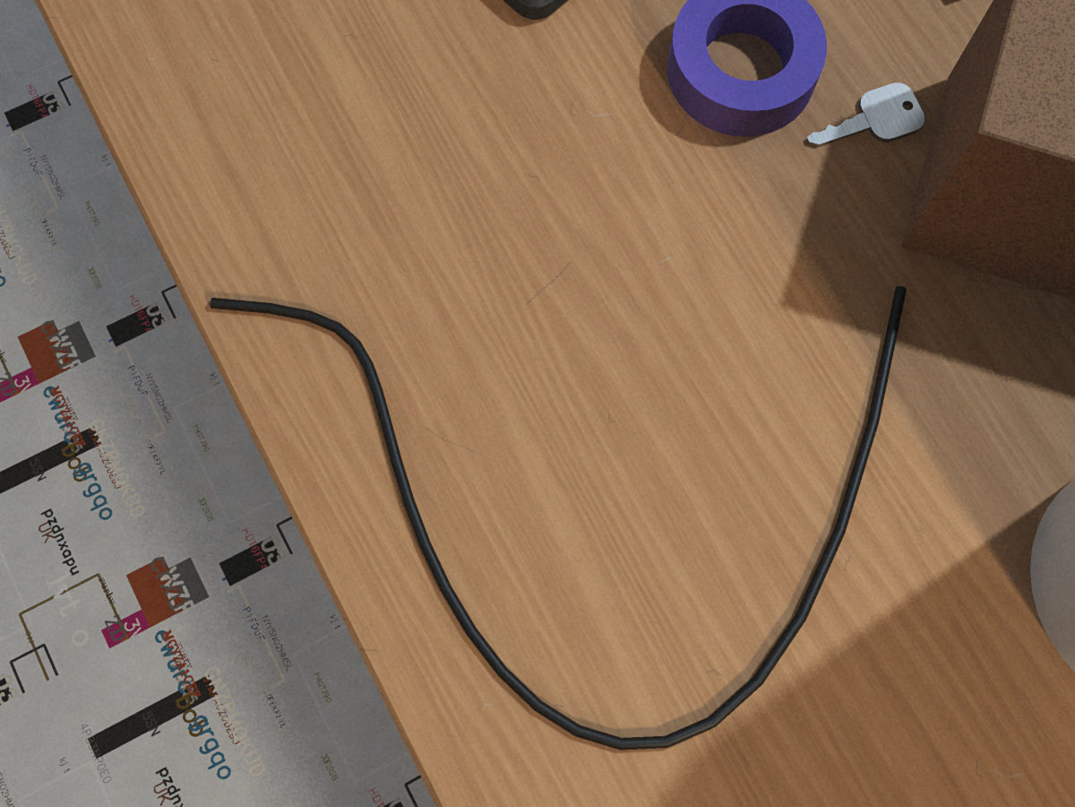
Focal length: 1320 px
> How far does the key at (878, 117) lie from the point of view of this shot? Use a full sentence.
From where the picture was taken, the key at (878, 117) is about 49.2 cm away.
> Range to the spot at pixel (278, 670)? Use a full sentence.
The photo places the spot at pixel (278, 670) at a depth of 104.4 cm.
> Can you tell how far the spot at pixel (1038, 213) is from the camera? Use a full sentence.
The z-distance from the camera to the spot at pixel (1038, 213) is 42.9 cm.
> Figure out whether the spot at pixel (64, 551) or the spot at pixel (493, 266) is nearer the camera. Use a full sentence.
Of the spot at pixel (493, 266) and the spot at pixel (64, 551), the camera is closer to the spot at pixel (493, 266).
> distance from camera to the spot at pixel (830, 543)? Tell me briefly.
The depth of the spot at pixel (830, 543) is 44.3 cm.
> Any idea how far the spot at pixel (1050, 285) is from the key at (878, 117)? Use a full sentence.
The straight-line distance between the spot at pixel (1050, 285) and the key at (878, 117) is 8.8 cm.
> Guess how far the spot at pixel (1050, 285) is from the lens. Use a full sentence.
The spot at pixel (1050, 285) lies at roughly 46.9 cm from the camera.
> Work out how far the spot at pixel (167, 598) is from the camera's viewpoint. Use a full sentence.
The distance from the camera to the spot at pixel (167, 598) is 105.9 cm.
